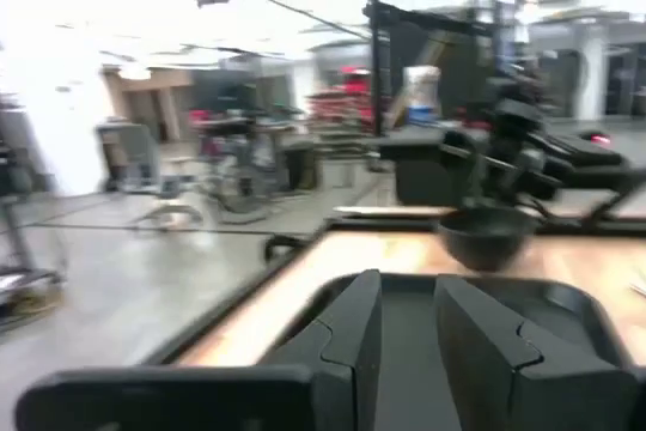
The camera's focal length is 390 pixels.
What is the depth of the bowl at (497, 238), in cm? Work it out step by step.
True span ≈ 11.9 cm
Edges: (442, 239), (525, 239)
Apparent span = 525 - 442 = 83 px
Distance from the camera = focal length × true span / apparent span = 390 × 11.9 / 83 = 55.9 cm
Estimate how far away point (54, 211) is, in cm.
440.7
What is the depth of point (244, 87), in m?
4.171
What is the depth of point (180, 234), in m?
3.618
